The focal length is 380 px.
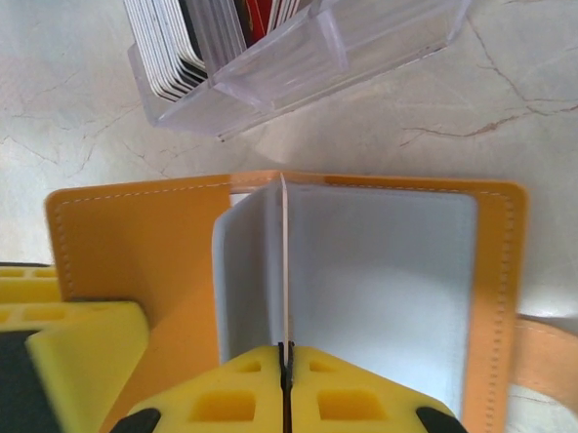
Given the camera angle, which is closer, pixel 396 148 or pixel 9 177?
pixel 396 148

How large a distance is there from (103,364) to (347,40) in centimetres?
10.5

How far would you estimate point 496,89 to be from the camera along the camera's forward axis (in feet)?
0.340

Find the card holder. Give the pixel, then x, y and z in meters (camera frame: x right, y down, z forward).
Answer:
[139,241], at (-0.048, 0.008, 0.121)

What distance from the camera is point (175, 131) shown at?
171 millimetres

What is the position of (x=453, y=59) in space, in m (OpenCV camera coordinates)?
(0.046, -0.044, 0.108)

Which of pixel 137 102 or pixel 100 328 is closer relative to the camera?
pixel 100 328

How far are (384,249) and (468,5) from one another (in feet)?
0.237

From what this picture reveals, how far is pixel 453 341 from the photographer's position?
0.124 m

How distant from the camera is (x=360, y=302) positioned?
5.19 inches

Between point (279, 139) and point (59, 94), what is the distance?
0.495 ft

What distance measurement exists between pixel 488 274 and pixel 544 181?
0.098 ft

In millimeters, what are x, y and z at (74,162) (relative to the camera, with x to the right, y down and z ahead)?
(-125, -32, 221)

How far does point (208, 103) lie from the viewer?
0.343 ft

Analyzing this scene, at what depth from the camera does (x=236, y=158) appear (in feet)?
0.512

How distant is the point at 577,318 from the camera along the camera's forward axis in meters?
0.105

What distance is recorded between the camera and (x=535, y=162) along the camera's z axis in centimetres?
10.3
